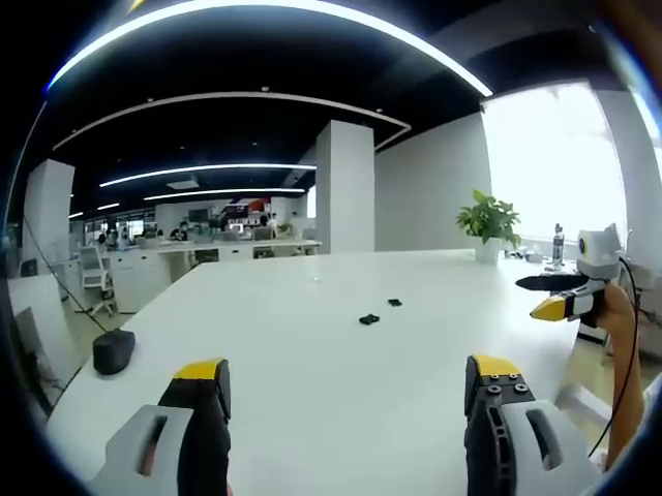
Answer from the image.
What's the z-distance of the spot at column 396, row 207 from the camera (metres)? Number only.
3.69

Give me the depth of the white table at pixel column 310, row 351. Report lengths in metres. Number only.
0.25

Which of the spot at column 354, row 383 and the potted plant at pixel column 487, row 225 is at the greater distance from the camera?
potted plant at pixel column 487, row 225

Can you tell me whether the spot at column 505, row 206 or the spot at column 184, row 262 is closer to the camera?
spot at column 505, row 206

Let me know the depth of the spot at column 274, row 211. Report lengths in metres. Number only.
5.43

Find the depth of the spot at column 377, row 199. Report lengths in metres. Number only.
4.22

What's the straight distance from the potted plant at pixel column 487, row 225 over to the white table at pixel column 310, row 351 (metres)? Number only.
1.03

